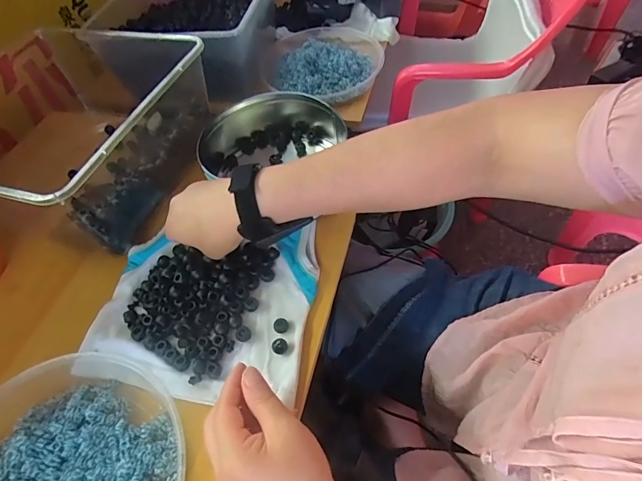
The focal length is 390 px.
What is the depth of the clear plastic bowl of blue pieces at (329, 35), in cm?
77.8
